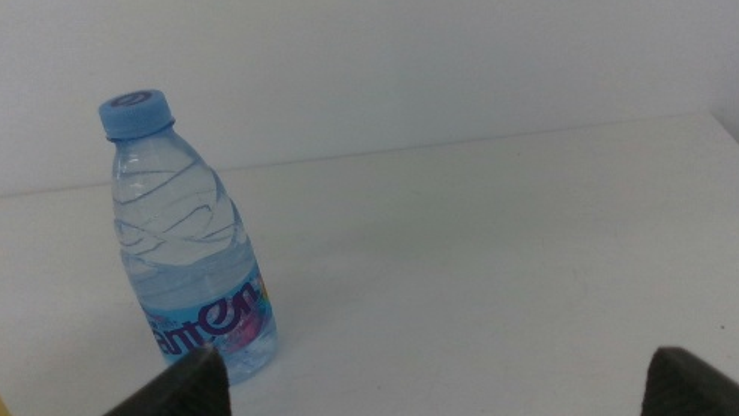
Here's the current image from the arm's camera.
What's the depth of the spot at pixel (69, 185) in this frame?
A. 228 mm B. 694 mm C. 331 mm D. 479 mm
B. 694 mm

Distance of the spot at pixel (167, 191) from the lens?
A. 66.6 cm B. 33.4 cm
B. 33.4 cm

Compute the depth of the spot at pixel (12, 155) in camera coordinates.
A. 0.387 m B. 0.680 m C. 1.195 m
B. 0.680 m

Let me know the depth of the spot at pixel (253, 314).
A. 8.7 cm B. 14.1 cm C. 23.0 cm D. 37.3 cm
D. 37.3 cm

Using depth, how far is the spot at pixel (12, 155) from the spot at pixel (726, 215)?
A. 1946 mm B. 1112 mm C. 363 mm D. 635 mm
D. 635 mm

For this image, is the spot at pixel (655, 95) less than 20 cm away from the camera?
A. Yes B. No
B. No

